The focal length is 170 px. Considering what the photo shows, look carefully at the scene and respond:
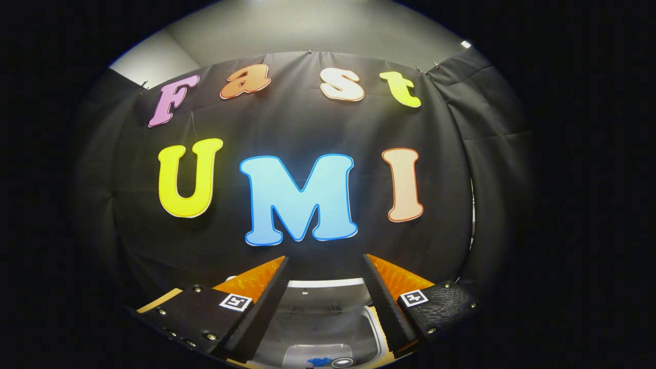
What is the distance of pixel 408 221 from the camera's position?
0.528 meters

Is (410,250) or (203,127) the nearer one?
(203,127)

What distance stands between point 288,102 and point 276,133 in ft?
0.488

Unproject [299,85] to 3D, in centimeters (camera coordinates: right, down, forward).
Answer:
(-9.6, -44.1, 50.0)

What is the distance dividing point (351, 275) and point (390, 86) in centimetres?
87.9

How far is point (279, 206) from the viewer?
44.7 cm

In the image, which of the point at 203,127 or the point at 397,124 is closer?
the point at 203,127

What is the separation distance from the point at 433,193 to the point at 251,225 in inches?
26.05

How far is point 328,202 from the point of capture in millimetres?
475

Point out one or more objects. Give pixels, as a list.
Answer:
- lid [317,292]

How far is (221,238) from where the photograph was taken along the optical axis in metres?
0.411

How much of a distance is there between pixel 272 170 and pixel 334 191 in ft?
0.637

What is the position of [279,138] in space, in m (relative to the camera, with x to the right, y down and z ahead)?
(-0.141, -0.177, 0.471)

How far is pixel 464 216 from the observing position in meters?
0.522

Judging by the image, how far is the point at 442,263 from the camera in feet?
1.677

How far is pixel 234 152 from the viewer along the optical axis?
1.449ft

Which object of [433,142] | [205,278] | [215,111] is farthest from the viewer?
[433,142]

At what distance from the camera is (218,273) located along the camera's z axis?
0.393 meters
